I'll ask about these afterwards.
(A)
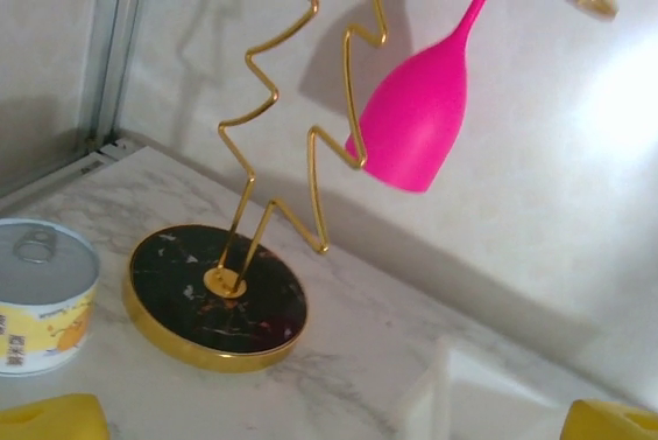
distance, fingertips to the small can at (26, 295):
22.5 centimeters.
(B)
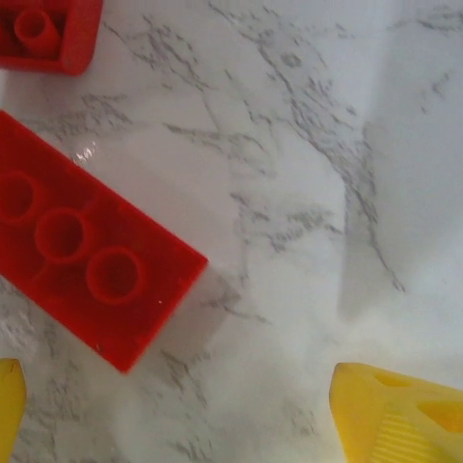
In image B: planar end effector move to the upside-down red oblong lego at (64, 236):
Left: 2.8 centimeters, up: 3.3 centimeters.
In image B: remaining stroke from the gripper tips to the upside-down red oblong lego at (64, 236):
1.4 centimeters.
